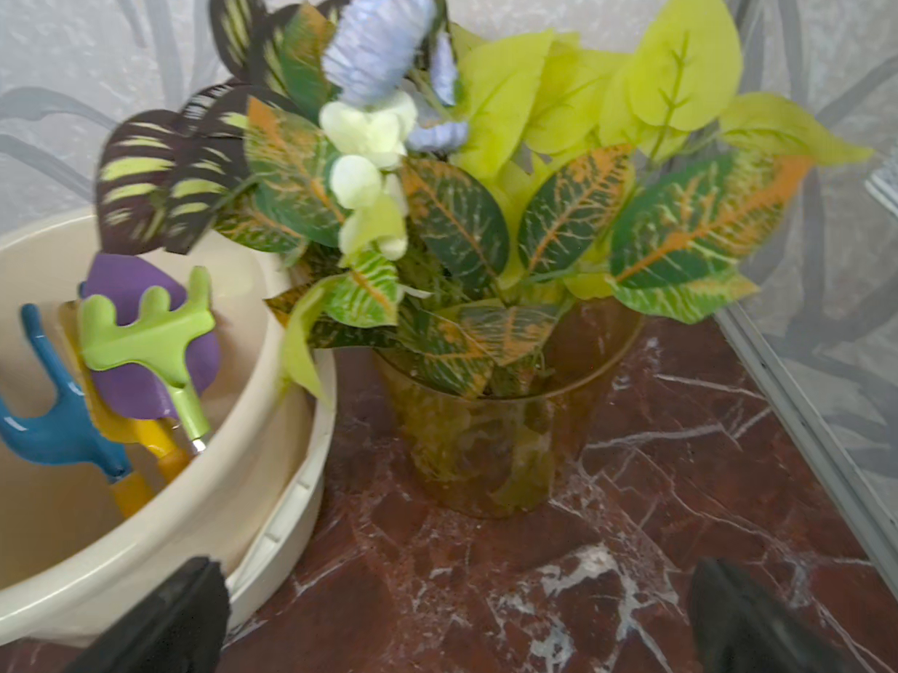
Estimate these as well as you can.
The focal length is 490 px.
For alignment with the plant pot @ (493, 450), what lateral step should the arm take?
For the plant pot @ (493, 450): 19 mm to the right.
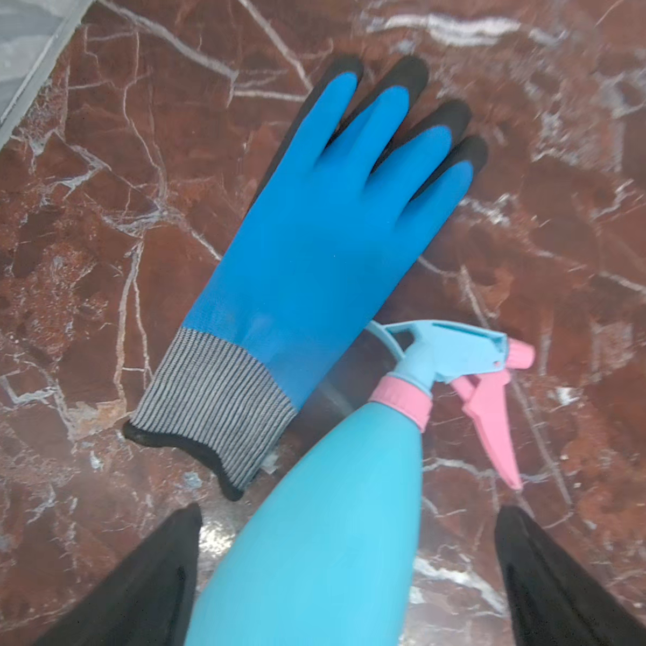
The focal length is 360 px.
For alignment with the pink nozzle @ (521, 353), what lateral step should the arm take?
For the pink nozzle @ (521, 353): 97 mm to the right.
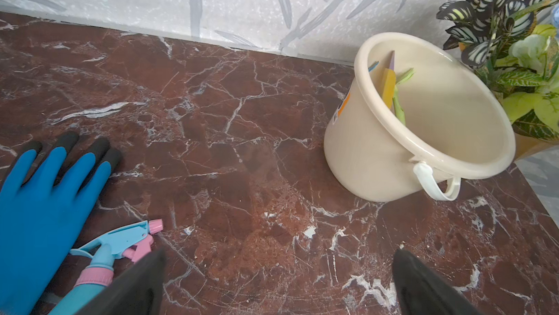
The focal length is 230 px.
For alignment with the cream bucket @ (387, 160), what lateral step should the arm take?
For the cream bucket @ (387, 160): 138 mm to the right.
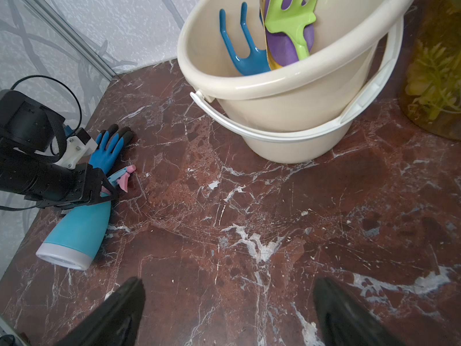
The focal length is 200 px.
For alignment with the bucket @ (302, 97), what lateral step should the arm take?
For the bucket @ (302, 97): 64 mm to the right.
